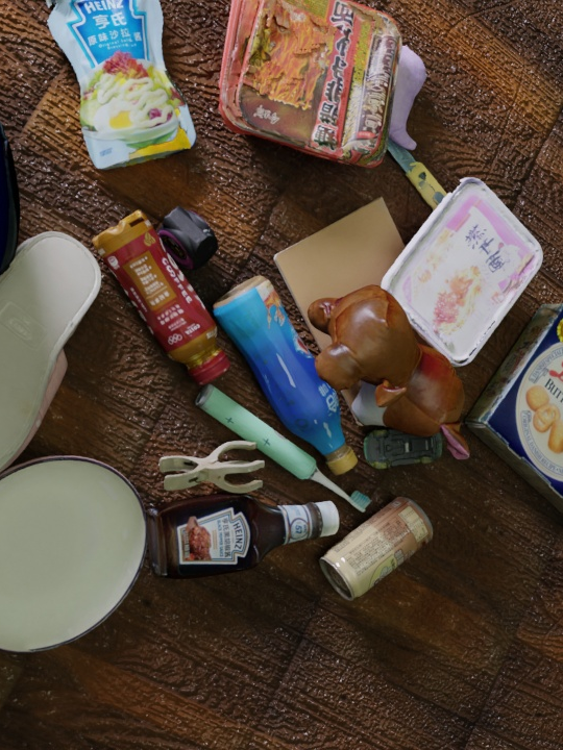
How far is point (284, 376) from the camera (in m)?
0.940
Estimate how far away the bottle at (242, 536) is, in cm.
96.4
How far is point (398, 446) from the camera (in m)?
1.020
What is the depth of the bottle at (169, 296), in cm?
92.4
